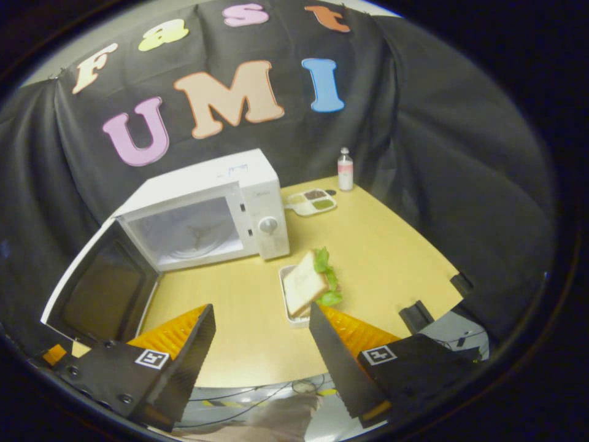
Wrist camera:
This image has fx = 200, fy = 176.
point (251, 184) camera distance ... 38.1 cm
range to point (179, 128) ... 56.1 cm
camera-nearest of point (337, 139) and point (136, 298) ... point (136, 298)
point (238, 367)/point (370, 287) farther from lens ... point (370, 287)
